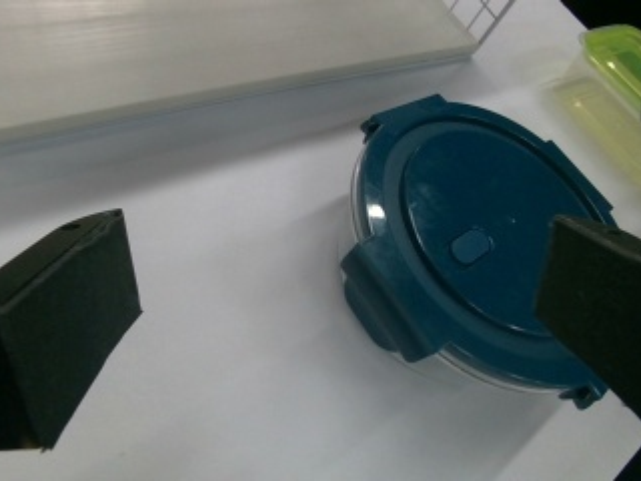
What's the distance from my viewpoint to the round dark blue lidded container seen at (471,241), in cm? 18.7 centimeters.
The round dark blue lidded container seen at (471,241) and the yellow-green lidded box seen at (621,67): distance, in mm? 306 millimeters.
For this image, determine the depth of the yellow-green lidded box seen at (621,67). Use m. 0.375 meters.
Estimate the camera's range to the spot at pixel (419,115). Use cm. 21.8 centimeters.
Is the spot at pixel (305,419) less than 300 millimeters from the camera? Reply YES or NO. YES.
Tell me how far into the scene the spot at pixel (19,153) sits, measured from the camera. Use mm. 211 millimeters.
